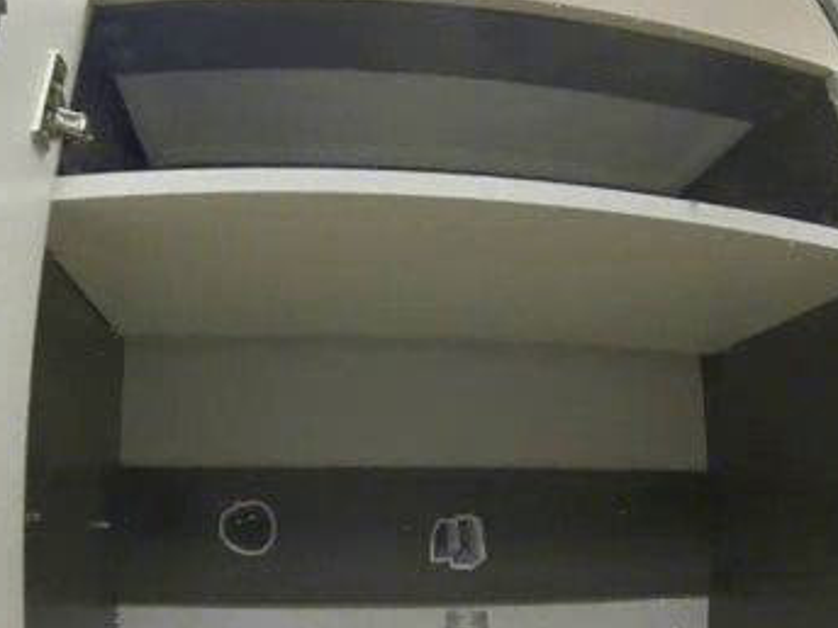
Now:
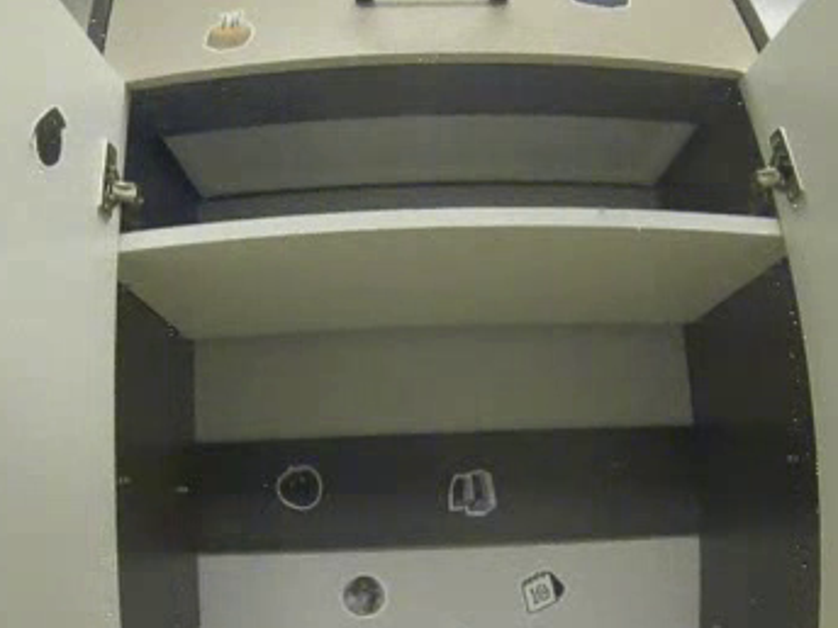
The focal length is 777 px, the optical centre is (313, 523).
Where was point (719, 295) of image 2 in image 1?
[762, 324]
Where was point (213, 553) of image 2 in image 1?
[138, 604]
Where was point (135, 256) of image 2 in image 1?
[73, 207]
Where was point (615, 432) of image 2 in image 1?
[623, 474]
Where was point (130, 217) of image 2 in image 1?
[71, 159]
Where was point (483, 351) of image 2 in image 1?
[477, 372]
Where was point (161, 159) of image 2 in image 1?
[112, 106]
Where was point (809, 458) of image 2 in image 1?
out of view
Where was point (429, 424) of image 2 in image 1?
[410, 456]
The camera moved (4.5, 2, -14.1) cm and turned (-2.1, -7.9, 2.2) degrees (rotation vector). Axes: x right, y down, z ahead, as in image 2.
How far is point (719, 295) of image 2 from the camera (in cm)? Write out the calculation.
Match in image 1: (762, 324)
Lens distortion: too large to triangulate
Depth ≈ 56.6 cm
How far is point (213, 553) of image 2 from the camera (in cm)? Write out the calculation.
Match in image 1: (138, 604)
Lens distortion: too large to triangulate
Depth ≈ 73.2 cm
